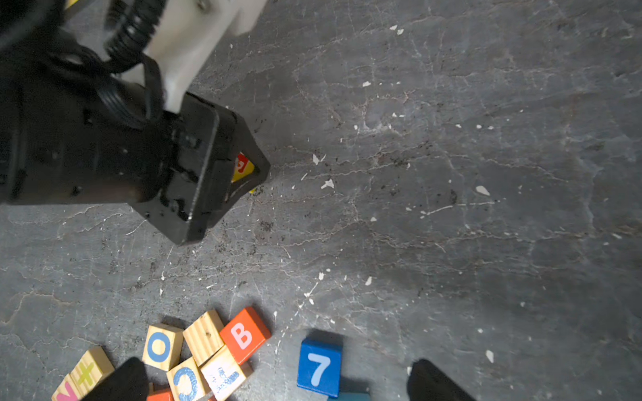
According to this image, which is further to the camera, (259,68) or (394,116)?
(259,68)

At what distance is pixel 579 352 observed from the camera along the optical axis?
0.186 meters

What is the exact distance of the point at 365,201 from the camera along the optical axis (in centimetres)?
22.7

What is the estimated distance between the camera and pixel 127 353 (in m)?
0.229

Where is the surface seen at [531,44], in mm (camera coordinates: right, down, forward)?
(155, -108, 236)

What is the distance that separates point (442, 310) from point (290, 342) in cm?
11.4

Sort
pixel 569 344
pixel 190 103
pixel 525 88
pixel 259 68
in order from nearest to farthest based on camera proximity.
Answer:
pixel 190 103 < pixel 569 344 < pixel 525 88 < pixel 259 68

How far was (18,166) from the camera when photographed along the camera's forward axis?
0.076 meters

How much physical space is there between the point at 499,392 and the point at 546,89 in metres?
0.199

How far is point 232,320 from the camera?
8.14 inches

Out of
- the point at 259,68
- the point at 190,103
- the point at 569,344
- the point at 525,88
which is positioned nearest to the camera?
the point at 190,103

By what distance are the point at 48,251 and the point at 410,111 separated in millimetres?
411

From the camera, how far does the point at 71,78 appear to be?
3.54 inches

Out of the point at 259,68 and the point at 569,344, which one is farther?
the point at 259,68

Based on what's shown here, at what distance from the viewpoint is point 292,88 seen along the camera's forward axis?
263mm

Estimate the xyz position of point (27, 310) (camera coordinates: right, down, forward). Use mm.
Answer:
(-336, 118, 259)

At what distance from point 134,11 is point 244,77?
0.192 metres

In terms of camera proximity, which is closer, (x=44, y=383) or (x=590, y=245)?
(x=590, y=245)

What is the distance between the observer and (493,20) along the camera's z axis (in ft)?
0.804

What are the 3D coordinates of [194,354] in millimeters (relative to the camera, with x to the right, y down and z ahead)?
(-105, 119, 206)

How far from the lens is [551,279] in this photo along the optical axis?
19.7 cm

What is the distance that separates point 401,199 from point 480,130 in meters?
0.074

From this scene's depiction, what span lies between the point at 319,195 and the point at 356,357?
12.1 centimetres
